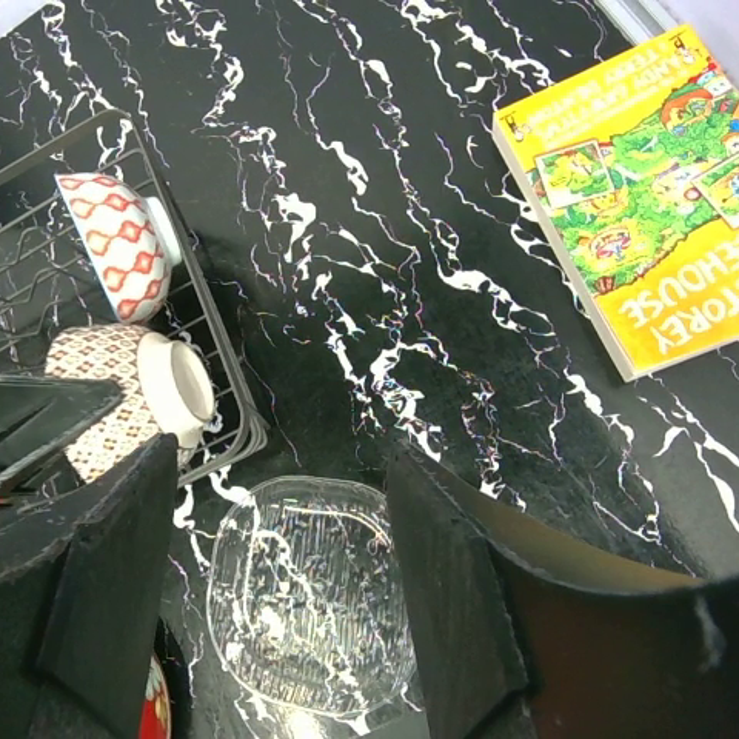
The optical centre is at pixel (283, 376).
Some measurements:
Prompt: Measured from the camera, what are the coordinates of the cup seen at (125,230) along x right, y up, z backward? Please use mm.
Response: (-97, 90, -371)

